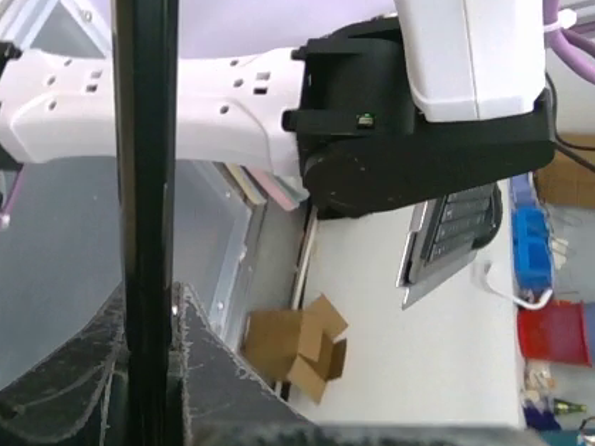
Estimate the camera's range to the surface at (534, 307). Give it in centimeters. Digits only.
260.3
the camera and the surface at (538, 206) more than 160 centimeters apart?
yes
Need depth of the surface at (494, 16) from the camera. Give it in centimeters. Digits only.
25.3
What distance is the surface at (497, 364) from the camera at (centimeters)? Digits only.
245.5
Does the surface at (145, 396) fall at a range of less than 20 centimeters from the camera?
yes
